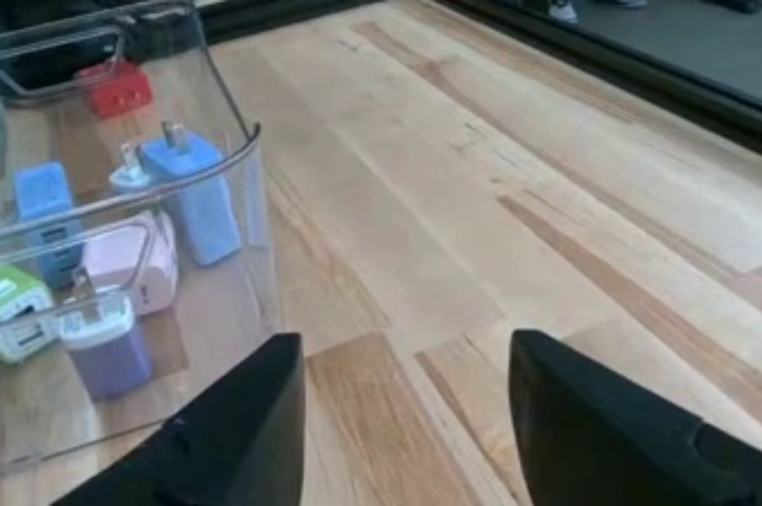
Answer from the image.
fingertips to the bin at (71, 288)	0.195 m
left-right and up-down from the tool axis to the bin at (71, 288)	left by 0.111 m, down by 0.057 m
